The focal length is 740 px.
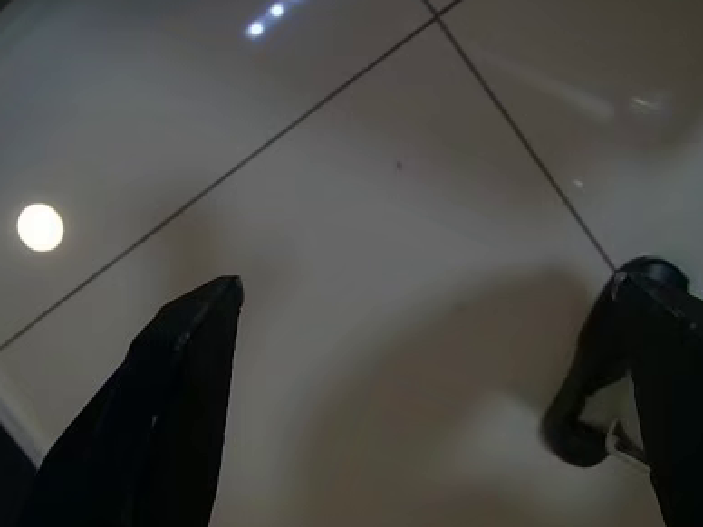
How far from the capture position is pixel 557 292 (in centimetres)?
61.3

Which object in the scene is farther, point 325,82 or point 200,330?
point 325,82

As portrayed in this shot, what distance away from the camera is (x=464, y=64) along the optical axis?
0.603 meters

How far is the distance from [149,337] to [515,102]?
55.2 cm

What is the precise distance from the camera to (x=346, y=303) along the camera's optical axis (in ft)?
2.097

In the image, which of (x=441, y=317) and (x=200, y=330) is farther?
(x=441, y=317)

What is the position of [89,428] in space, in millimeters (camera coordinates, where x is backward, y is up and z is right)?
(-79, -17, -27)

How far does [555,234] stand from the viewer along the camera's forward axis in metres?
0.607

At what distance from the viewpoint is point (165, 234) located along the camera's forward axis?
0.657 m

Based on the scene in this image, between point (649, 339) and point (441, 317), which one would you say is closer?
point (649, 339)

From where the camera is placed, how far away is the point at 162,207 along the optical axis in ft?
2.143

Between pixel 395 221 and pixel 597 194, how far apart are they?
0.169 m

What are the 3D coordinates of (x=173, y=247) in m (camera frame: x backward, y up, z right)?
(-0.658, 0.015, -0.157)

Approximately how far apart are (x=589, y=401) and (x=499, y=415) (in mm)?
77

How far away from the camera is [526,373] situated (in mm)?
625

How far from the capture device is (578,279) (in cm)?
60.9

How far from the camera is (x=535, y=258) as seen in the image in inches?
24.08

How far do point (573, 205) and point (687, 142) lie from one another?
104 mm

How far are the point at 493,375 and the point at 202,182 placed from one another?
0.302 meters

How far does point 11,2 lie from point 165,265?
0.253 meters

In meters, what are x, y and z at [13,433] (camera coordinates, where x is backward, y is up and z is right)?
(-0.696, -0.155, -0.309)
